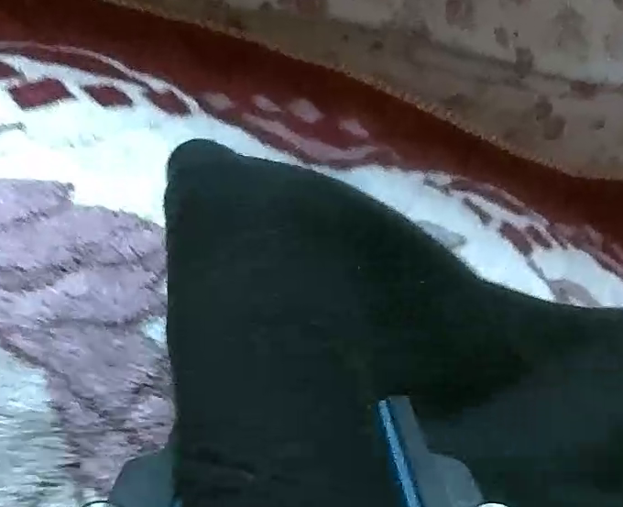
Distance from the spot at pixel (609, 83) to the spot at pixel (32, 8) (m)? Just the number. Answer: 0.464
What depth would a depth sensor at the camera report for the spot at pixel (458, 40) (m)? Just the number. Answer: 0.392
At what distance from the camera does the spot at pixel (76, 214) appear (m)? Just the number. Answer: 0.180
Judging from the image, how far is the spot at pixel (114, 464) from the spot at pixel (458, 40) (m)? Just the number. Answer: 0.373
